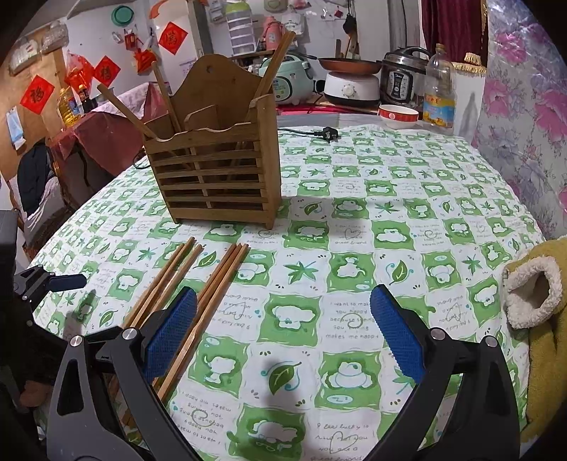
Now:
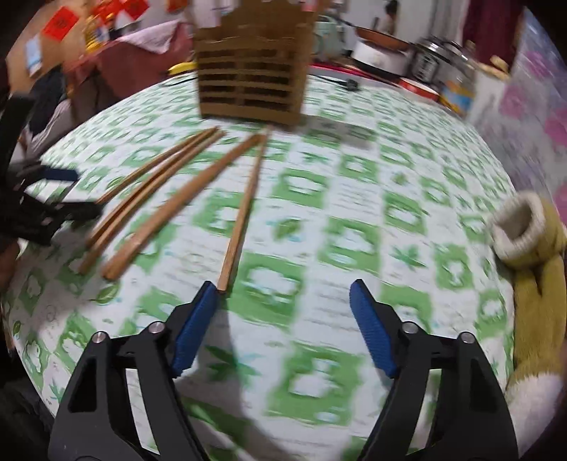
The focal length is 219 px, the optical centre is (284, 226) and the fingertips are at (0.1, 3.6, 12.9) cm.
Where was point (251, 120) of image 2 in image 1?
[226, 222]
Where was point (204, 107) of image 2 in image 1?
[174, 212]
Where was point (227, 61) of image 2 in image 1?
[183, 162]
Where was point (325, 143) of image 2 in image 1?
[310, 242]
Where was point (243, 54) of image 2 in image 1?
[198, 151]
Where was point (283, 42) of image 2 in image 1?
[237, 131]
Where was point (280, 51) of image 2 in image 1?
[237, 142]
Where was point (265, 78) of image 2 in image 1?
[228, 177]
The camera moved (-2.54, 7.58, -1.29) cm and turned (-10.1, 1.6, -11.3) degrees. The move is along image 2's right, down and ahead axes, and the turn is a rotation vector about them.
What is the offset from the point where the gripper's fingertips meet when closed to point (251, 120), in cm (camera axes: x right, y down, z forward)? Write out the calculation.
In image 1: (226, 222)
Lens distortion: too large to triangulate
Depth by eye ~ 26.5 cm
Right of the camera ~ -4.3 cm
Down from the camera ~ -14.2 cm
From the fingertips = (right, down, depth) - fingertips = (-4.3, -14.2, 26.5) - (0.1, 3.6, 12.9) = (-4.4, -17.8, 13.6) cm
If I closed now, would that point be between the fingertips? no
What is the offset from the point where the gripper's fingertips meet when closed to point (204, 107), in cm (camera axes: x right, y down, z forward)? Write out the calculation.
In image 1: (174, 212)
Lens distortion: too large to triangulate
Depth by eye ~ 25.9 cm
Right of the camera ~ -11.2 cm
Down from the camera ~ -16.6 cm
From the fingertips = (right, down, depth) - fingertips = (-11.2, -16.6, 25.9) - (0.1, 3.6, 12.9) = (-11.3, -20.2, 13.0) cm
If I closed now, would that point be between the fingertips? no
